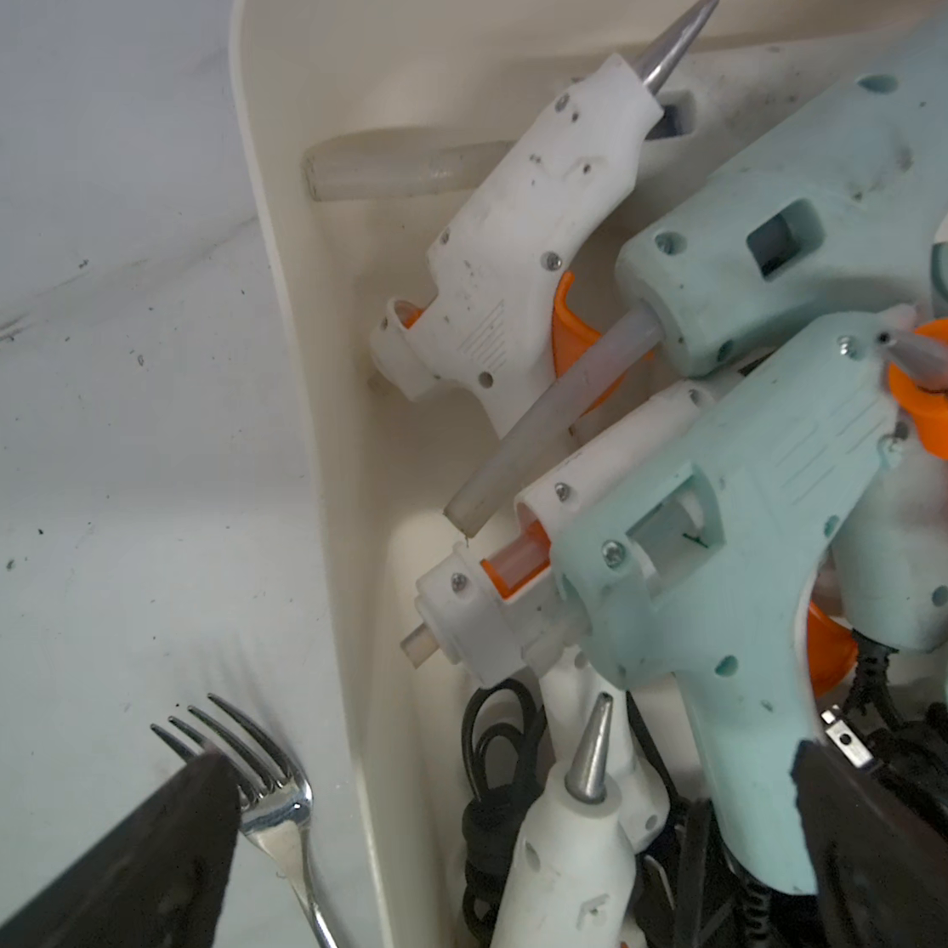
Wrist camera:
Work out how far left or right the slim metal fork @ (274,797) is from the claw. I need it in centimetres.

Left 8 centimetres

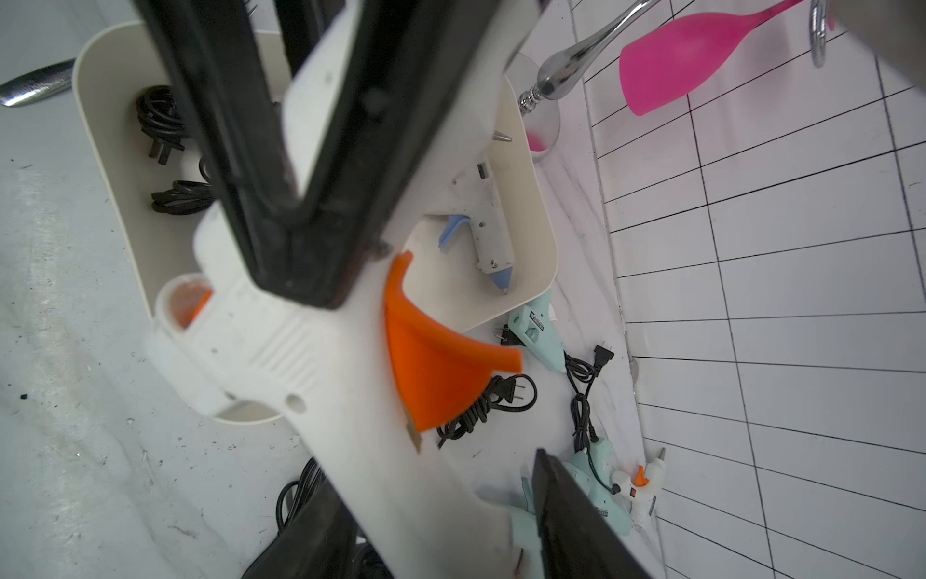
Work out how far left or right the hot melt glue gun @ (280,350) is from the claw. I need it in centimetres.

Left 4 centimetres

